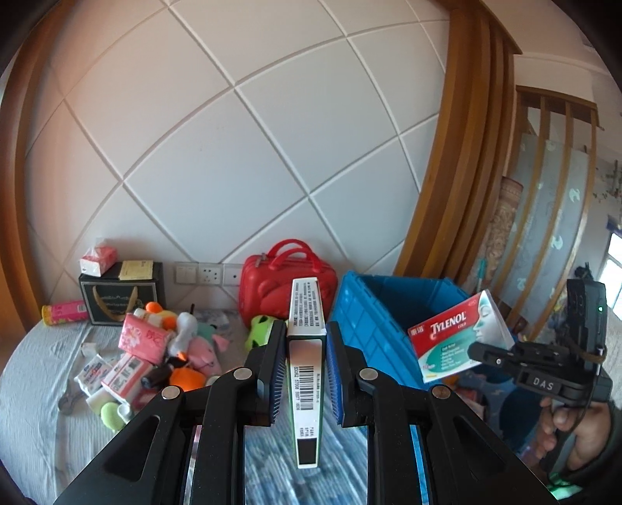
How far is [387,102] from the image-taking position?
2.247 ft

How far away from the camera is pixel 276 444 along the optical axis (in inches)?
16.98

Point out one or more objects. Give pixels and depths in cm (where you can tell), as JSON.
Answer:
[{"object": "bed", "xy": [35, 389]}, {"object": "Tylenol box", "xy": [459, 336], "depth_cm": 20.8}, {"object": "green medicine box", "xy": [306, 350], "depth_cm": 10.0}]

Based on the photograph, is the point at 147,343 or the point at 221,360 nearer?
the point at 147,343

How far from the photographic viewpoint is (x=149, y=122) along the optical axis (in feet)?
1.581

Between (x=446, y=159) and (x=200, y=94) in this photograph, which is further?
(x=446, y=159)

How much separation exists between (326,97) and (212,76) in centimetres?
35.9

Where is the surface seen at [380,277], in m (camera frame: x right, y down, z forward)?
(0.204, 0.032, 0.650)

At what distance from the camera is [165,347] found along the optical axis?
0.457 meters

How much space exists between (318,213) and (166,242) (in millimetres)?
515

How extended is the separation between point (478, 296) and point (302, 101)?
2.293 feet

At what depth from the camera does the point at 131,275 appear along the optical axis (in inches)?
21.69

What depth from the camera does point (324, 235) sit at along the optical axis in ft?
2.806

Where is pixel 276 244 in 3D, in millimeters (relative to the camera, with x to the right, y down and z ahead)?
(-96, -66, 743)

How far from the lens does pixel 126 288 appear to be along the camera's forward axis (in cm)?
54.9

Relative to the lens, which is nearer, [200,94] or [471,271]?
[200,94]

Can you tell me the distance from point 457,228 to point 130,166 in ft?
3.997

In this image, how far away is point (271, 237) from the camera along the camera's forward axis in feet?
2.597
